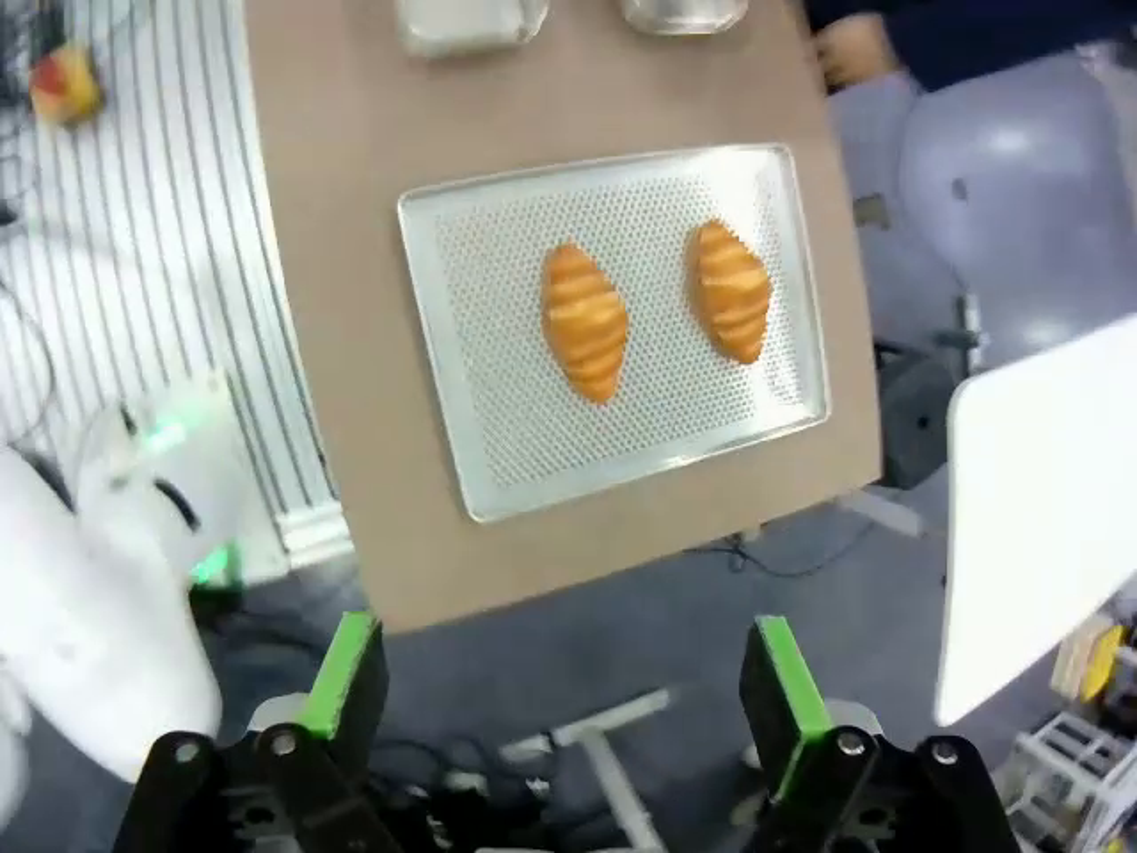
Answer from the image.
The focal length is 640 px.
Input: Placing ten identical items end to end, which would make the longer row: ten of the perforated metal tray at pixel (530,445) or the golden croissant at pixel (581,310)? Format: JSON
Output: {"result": "the perforated metal tray"}
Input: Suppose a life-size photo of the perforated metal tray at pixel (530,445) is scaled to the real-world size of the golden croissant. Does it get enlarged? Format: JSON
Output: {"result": "no"}
